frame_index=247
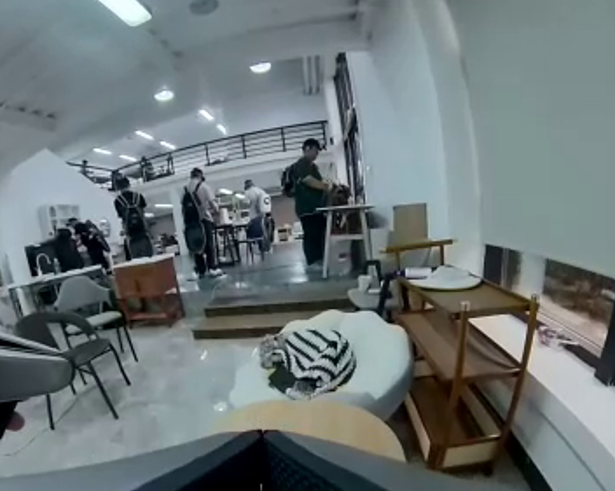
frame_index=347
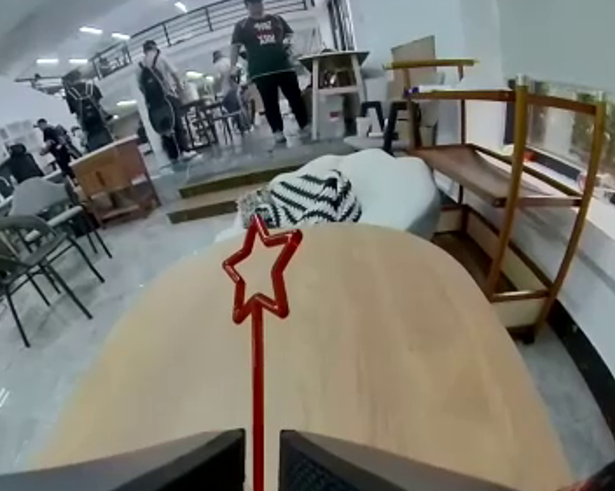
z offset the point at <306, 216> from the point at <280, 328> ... 0.67m
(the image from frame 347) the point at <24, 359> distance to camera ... 0.79m
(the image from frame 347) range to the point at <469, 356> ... 0.23m
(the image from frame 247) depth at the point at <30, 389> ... 0.08m
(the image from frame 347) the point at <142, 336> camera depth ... 0.29m
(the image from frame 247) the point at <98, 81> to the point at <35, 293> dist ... 2.93m
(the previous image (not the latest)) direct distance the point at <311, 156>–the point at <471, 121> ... 1.96m
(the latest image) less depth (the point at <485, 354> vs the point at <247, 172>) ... the point at <485, 354>
